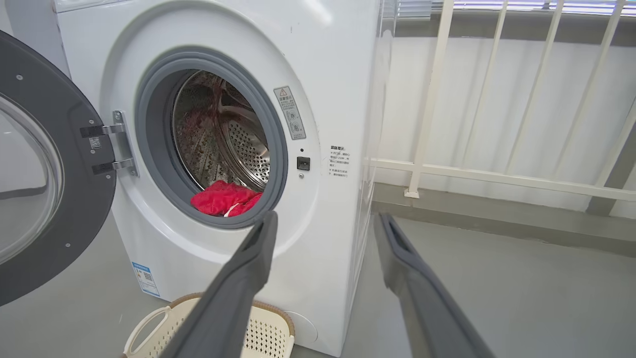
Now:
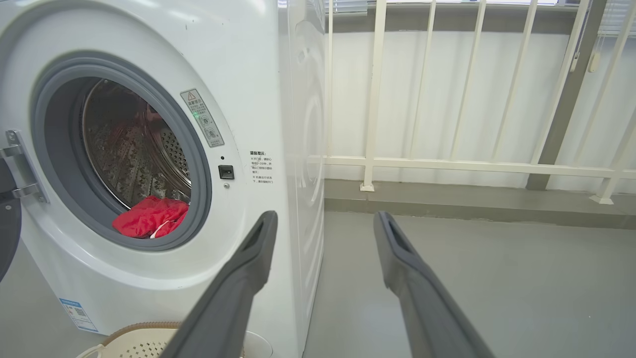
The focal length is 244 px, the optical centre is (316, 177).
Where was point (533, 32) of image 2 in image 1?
[613, 44]
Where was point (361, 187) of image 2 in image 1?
[406, 193]
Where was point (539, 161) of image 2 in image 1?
[606, 184]
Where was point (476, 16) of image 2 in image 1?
[549, 25]
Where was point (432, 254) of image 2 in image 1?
[479, 268]
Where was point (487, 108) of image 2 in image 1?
[551, 122]
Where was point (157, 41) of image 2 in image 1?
[260, 41]
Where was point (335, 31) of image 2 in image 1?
[396, 35]
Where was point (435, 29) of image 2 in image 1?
[502, 37]
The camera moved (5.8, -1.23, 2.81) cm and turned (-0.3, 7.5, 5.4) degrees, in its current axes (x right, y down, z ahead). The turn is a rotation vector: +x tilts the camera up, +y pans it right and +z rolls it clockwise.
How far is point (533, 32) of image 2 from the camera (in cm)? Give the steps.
Match in image 1: (613, 44)
Lens distortion: too large to triangulate
Estimated depth ≈ 92.8 cm
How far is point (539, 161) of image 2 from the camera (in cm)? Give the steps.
Match in image 1: (606, 184)
Lens distortion: too large to triangulate
Estimated depth ≈ 109.3 cm
